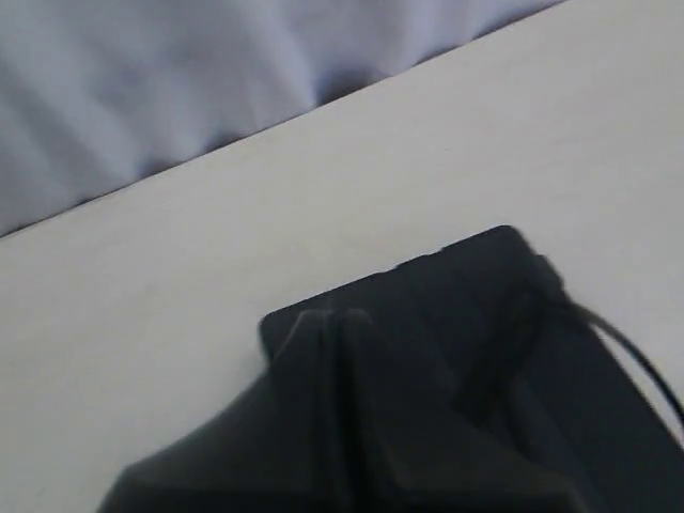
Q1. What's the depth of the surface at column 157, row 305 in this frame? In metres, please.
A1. 0.452

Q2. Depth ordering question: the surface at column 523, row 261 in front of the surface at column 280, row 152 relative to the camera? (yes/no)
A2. Yes

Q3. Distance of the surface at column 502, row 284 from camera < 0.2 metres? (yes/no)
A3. No

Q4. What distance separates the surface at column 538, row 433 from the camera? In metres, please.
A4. 0.325

